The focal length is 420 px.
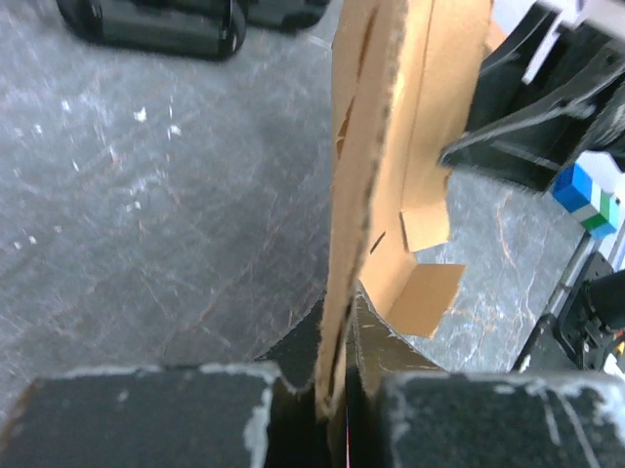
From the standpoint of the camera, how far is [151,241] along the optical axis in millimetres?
279

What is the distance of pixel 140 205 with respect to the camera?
0.287 meters

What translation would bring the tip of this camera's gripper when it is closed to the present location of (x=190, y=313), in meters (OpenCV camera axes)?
(-0.086, 0.031, 0.122)

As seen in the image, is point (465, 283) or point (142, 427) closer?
point (142, 427)

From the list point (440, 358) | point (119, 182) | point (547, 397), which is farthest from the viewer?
point (440, 358)

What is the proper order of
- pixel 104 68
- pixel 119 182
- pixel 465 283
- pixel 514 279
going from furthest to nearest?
1. pixel 514 279
2. pixel 465 283
3. pixel 104 68
4. pixel 119 182

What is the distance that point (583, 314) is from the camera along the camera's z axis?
460 mm

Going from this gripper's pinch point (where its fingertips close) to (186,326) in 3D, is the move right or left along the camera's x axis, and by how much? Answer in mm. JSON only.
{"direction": "left", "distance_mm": 87}

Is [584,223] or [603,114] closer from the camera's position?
[603,114]

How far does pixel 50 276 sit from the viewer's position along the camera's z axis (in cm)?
24.4

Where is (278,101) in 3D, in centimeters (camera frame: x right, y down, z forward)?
(-3.0, -12.2, 39.3)

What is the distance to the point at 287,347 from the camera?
3.45 inches

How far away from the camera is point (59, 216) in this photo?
261mm

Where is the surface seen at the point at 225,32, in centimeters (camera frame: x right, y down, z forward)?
(-7.3, -17.0, 36.2)

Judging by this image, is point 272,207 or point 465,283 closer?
point 272,207

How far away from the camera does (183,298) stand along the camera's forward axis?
0.272m

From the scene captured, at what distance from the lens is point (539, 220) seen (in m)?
0.523

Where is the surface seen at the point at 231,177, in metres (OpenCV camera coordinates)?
(-0.061, -0.043, 0.330)

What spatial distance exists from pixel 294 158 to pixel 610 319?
0.398 metres

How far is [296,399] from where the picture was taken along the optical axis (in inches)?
1.68

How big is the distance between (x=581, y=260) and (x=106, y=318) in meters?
0.548

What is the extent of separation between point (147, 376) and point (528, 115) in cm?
27.2

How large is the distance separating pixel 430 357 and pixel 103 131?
298 millimetres

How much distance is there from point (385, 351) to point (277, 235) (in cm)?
24.7

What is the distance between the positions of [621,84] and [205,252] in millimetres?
277

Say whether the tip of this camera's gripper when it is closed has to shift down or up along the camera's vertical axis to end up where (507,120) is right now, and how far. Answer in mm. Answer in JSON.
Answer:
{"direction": "up", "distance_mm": 90}

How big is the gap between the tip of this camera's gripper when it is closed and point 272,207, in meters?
0.195
